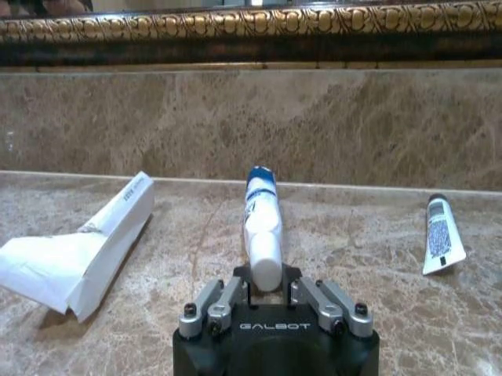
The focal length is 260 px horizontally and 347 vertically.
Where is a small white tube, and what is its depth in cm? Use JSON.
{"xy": [445, 251], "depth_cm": 22.6}
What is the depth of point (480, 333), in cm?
18.0
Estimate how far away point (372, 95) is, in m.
0.33
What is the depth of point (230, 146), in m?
0.37
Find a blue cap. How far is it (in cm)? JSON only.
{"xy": [259, 171], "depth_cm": 30.7}
